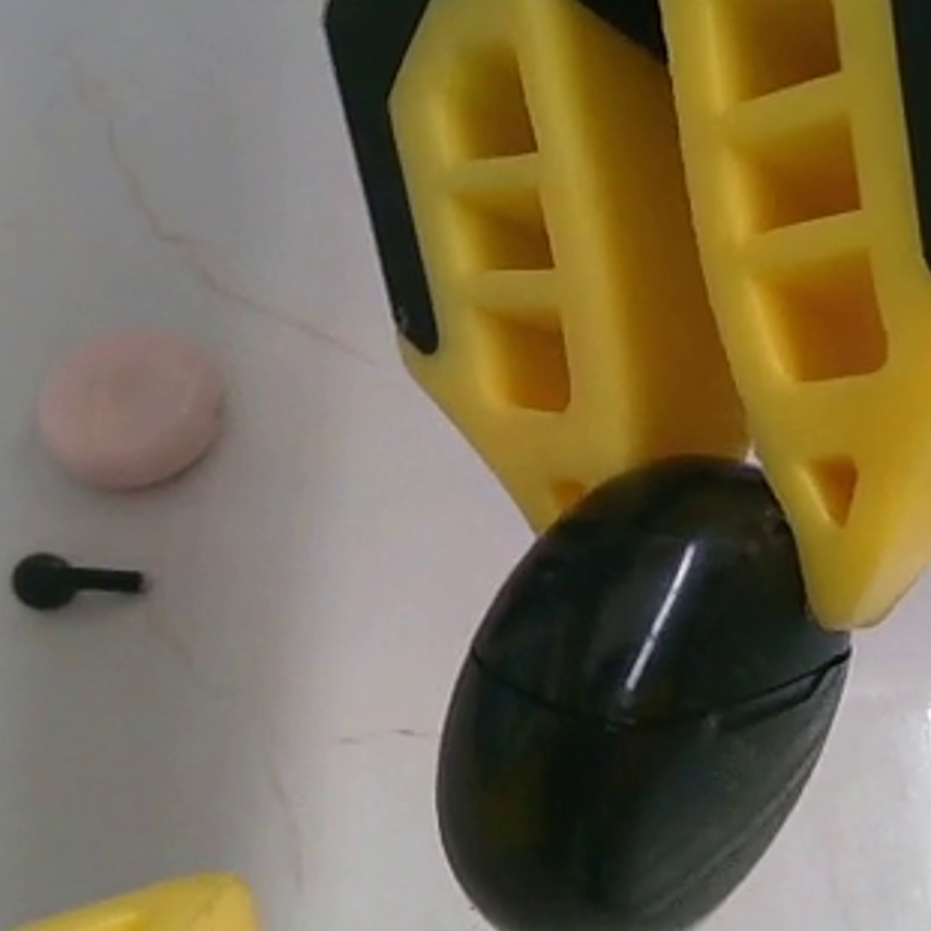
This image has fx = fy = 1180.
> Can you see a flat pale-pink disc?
Yes
